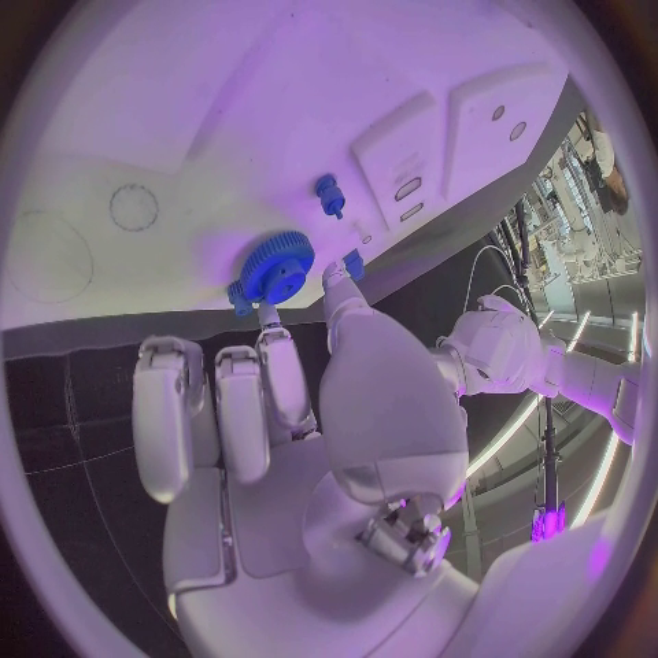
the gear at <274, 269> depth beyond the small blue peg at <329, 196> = 3.1 cm
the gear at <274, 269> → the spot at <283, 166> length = 6.0 cm
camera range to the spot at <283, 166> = 7.8 cm
